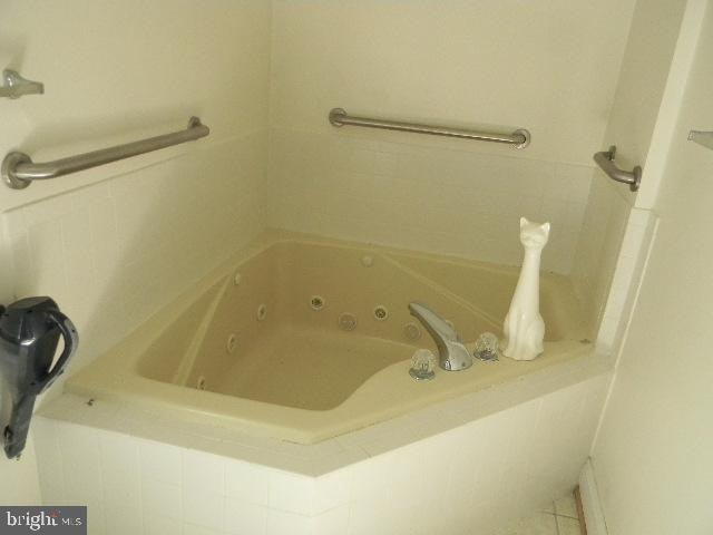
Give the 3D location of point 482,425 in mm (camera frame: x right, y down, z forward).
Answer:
(263, 328, 1242)

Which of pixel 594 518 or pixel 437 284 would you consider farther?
pixel 437 284

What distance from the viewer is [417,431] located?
1.17 metres

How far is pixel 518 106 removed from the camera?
6.30 ft

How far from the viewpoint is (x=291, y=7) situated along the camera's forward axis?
1983mm

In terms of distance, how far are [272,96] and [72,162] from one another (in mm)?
1165

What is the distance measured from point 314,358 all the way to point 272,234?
48 cm

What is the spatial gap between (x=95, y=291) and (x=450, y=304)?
1.17 meters

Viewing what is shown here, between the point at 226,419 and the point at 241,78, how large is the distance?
1111 millimetres

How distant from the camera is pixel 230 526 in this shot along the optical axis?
113 cm

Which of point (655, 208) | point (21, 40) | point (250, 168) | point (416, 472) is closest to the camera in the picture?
point (21, 40)

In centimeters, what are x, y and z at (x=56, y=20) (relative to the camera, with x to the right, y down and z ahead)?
(-52, -43, 104)

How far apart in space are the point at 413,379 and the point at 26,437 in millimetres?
761

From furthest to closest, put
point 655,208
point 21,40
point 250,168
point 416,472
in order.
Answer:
point 250,168
point 655,208
point 416,472
point 21,40

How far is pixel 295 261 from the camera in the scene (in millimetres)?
2164

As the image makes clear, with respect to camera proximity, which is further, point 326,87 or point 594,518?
point 326,87

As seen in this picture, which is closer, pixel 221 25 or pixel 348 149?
pixel 221 25

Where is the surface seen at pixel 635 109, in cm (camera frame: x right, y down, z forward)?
(74, -42, 158)

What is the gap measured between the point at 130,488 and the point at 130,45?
90 cm

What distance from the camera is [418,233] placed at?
212 centimetres

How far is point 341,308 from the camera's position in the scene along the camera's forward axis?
2.16 meters

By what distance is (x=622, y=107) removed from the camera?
1721mm

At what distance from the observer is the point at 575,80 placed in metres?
1.86
